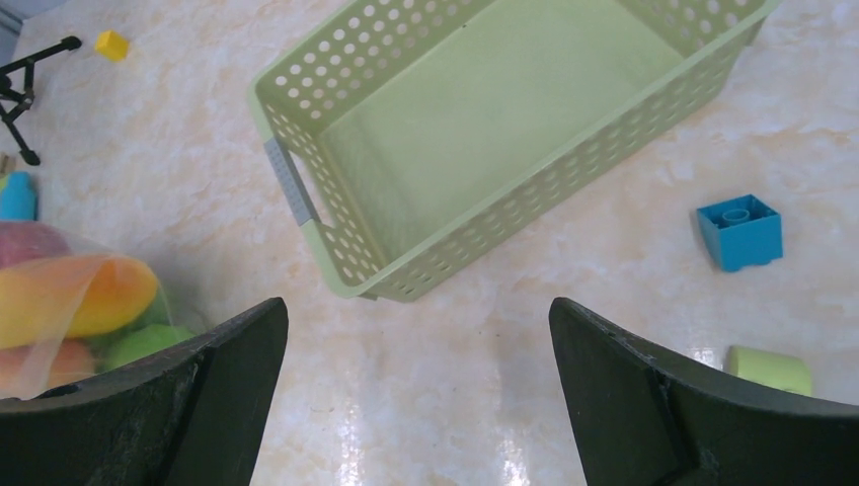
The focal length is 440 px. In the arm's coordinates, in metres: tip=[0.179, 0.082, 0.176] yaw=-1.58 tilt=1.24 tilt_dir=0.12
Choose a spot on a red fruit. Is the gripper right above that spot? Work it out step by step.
Red fruit: at (30, 240)
Where the gripper would land: (513, 356)
Gap right in the image ~ -0.337 m
Gap up in the image ~ 0.085 m
Image right, in the arm's axes = (cos(yaw), sin(yaw)) = (cos(-1.58), sin(-1.58)) = (-0.009, -1.000)
Image up, in the arm's axes = (-sin(yaw), cos(yaw)) = (1.000, -0.009)
Move = gap right * image right + gap up * image up = -0.337 * (-0.009, -1.000) + 0.085 * (1.000, -0.009) = (0.088, 0.336) m
New position = tip + move = (0.179, 0.082) + (0.088, 0.336) = (0.267, 0.418) m
Length of the move = sqrt(0.088**2 + 0.336**2) = 0.347 m
Lined up (within 0.02 m)? 0.347 >= 0.02, so no
